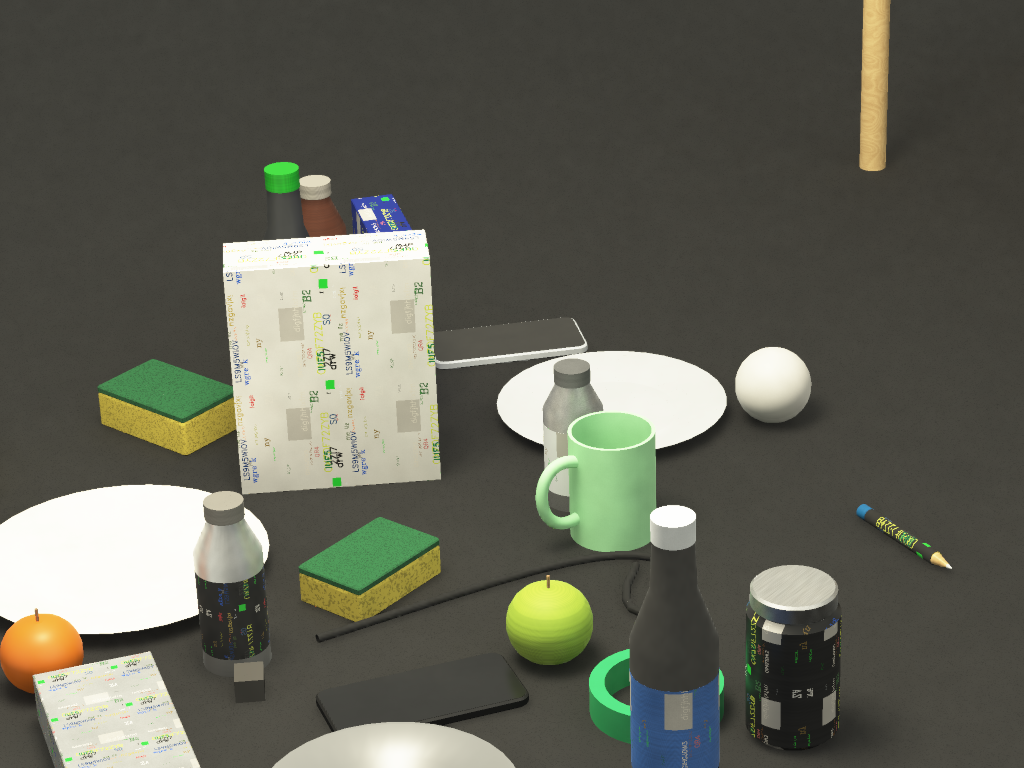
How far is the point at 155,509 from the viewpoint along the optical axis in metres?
2.28

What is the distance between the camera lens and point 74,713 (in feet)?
6.39

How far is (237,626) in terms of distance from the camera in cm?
204.1

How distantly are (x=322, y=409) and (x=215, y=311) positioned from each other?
401 millimetres

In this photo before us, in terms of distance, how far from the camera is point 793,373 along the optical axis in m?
2.37

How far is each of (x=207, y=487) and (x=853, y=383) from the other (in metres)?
0.59

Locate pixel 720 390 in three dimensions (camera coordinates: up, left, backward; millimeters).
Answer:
(-6, -186, -2436)

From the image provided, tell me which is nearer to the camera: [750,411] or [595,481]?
[595,481]

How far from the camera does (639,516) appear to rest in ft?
7.23

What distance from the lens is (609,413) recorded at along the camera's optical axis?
223.0cm

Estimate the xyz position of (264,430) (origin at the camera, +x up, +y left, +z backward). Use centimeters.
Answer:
(-3.9, 20.8, -229.4)

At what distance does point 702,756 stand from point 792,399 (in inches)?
23.43

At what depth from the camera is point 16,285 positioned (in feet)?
8.96

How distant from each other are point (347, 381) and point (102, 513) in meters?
0.23

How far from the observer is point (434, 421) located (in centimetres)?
230.6

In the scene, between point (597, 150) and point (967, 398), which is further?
point (597, 150)

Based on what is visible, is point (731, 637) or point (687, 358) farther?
point (687, 358)
